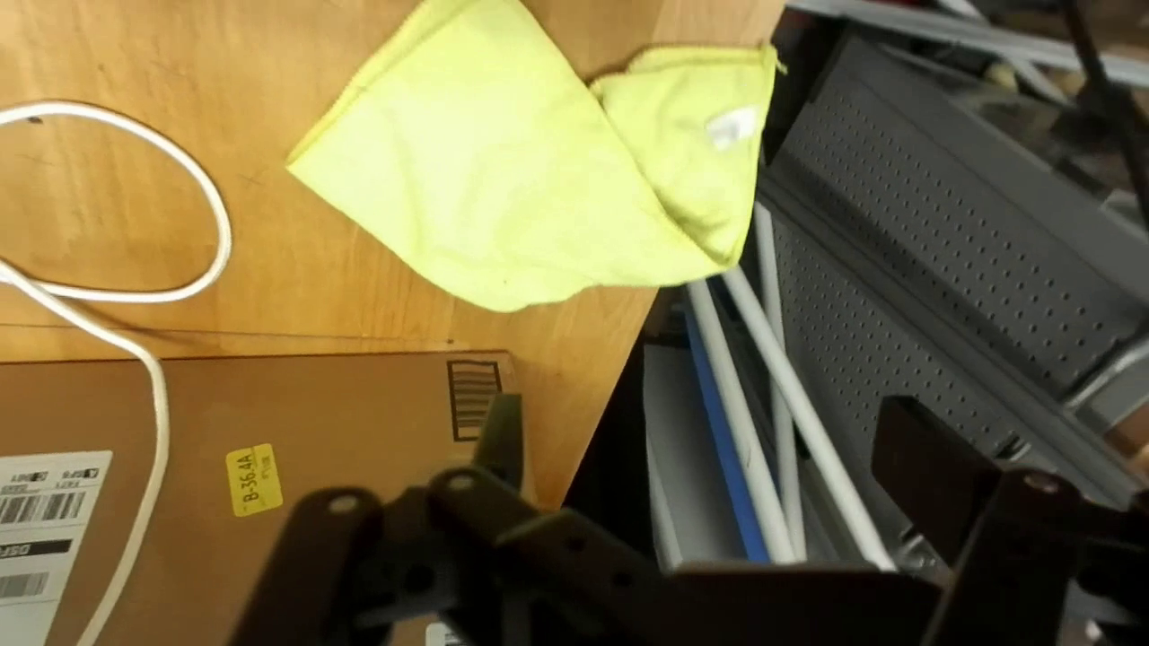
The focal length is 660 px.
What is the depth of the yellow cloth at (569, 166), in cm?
38.8
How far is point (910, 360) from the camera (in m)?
0.962
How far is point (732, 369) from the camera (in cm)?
102.0
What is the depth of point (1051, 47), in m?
1.269
